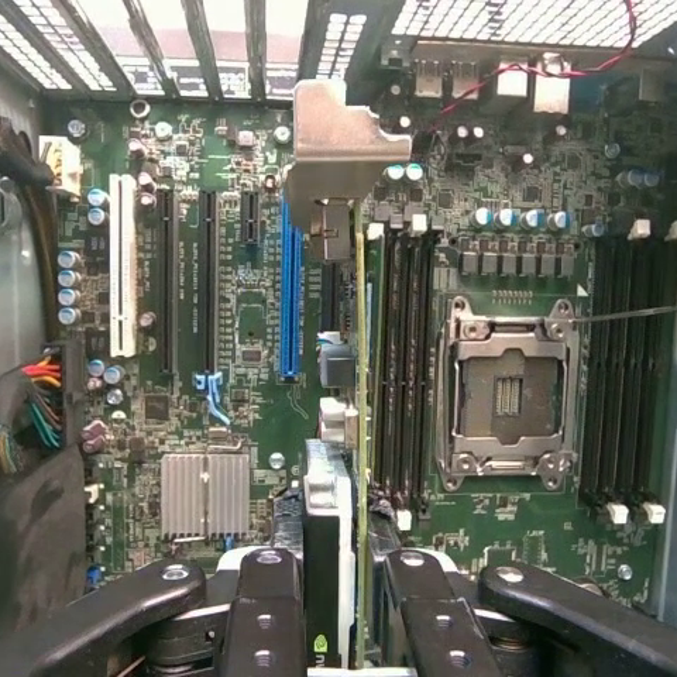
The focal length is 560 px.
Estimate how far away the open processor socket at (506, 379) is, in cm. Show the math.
Physical size ≈ 8.3 cm
Endpoints: (504, 474), (508, 318)
Apparent size = √((508 − 504)² + (474 − 318)²) = 156 px
Depth = focal length × physical size / apparent size = 560 × 8.3 / 156 = 29.8 cm
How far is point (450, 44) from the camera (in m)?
0.244
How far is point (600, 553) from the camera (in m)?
0.306
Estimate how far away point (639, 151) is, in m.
0.287
